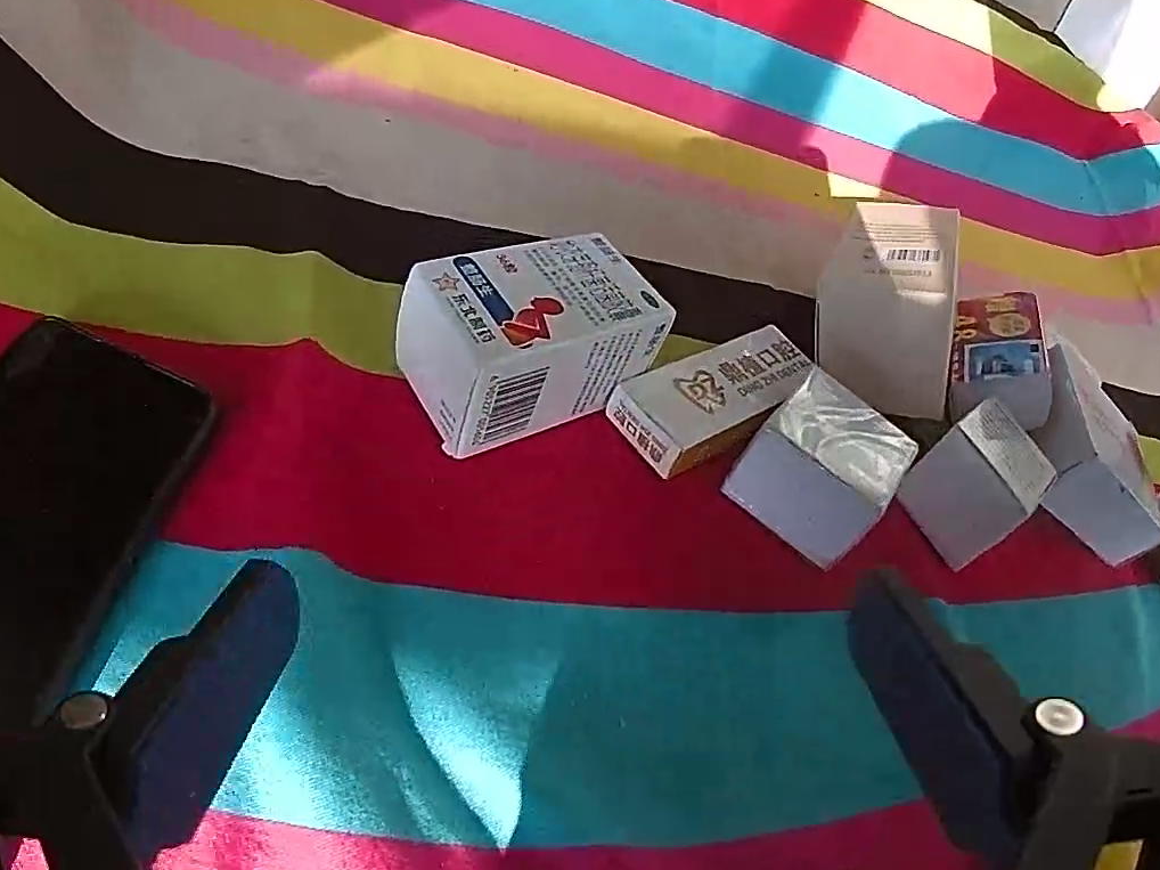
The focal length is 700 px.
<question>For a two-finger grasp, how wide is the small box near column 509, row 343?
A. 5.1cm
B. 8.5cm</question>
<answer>A</answer>
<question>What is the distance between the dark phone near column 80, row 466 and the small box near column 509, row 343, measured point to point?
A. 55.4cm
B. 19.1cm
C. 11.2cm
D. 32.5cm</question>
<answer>C</answer>
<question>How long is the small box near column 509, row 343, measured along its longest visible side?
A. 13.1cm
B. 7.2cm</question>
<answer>B</answer>
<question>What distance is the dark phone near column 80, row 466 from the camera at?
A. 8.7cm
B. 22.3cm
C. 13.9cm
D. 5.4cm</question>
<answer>C</answer>
